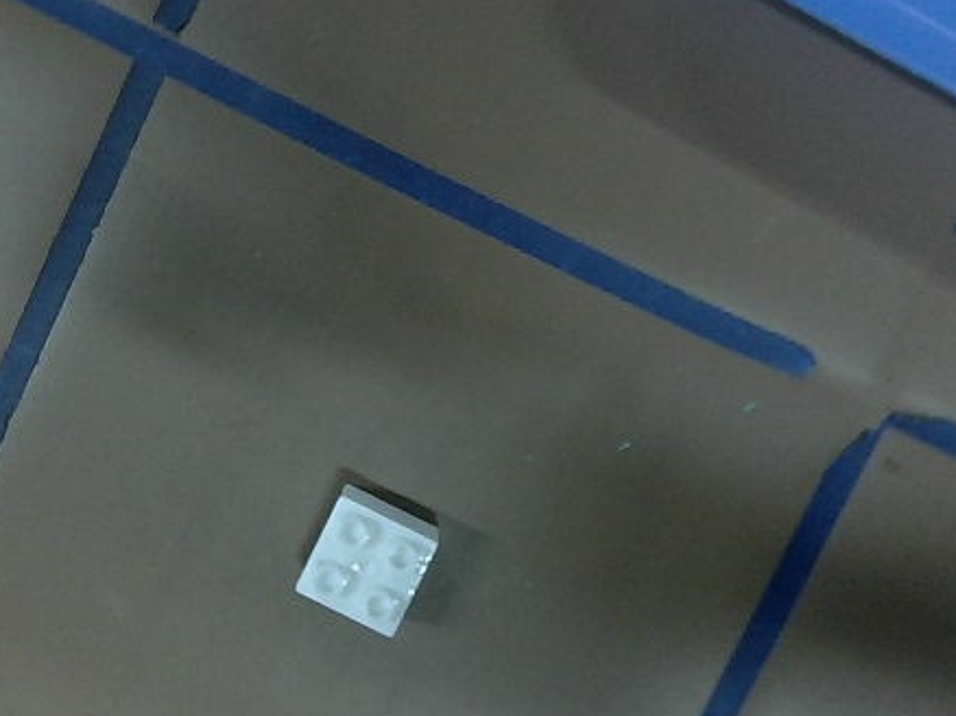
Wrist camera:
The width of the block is 3.1 cm.
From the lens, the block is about 29.1 cm away.
